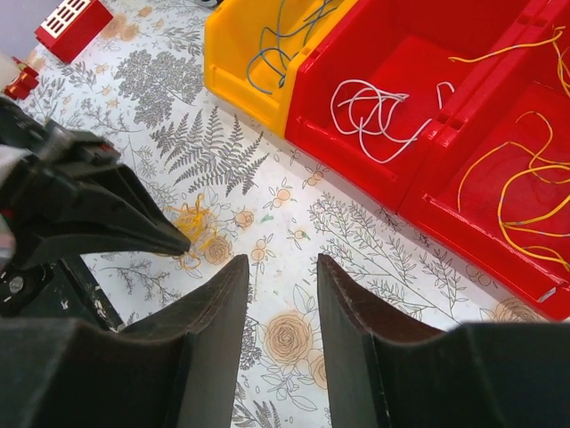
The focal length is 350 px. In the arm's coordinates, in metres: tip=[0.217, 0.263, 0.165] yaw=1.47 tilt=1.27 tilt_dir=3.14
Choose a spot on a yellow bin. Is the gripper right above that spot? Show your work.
Yellow bin: pixel (236, 24)
Spot straight below the gripper: (341, 308)
Offset right in the image ≈ -0.075 m
Offset up in the image ≈ 0.265 m
Image right, in the arm's axes = (cos(yaw), sin(yaw)) = (cos(1.47), sin(1.47)) = (0.101, 0.995)
Image up, in the arm's axes = (-sin(yaw), cos(yaw)) = (-0.995, 0.101)
Move = offset right × image right + offset up × image up = -0.075 × (0.101, 0.995) + 0.265 × (-0.995, 0.101) = (-0.271, -0.048) m
New position = tip + move = (0.217, 0.263) + (-0.271, -0.048) = (-0.054, 0.215) m
Distance to move = √((-0.271)² + (-0.048)²) = 0.275 m
Lined up (within 0.02 m)? 0.275 ≥ 0.02, so no
